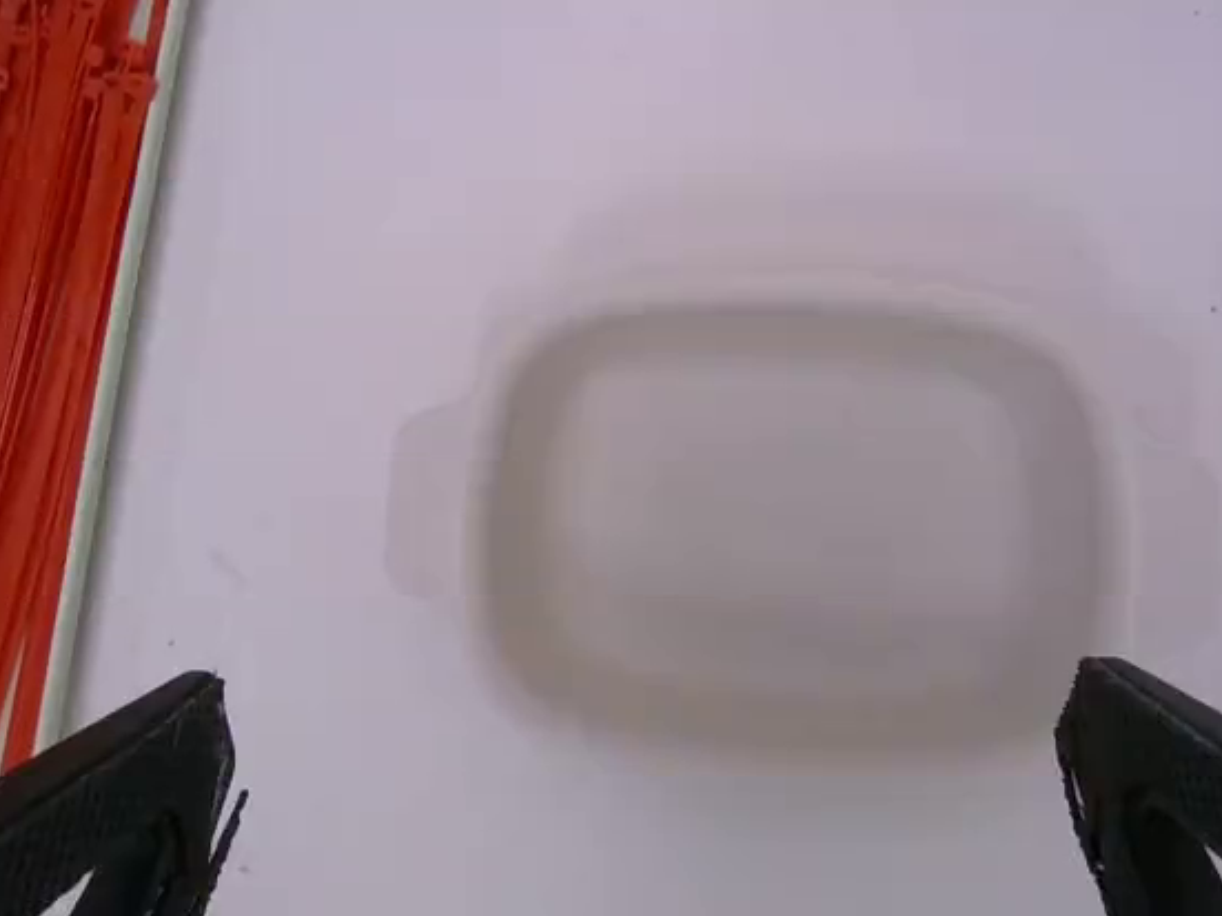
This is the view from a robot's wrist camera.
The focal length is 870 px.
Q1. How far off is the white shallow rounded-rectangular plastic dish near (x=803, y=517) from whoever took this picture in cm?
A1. Approximately 29.1 centimeters.

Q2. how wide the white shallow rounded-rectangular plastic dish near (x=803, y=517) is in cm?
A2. Approximately 21.3 centimeters.

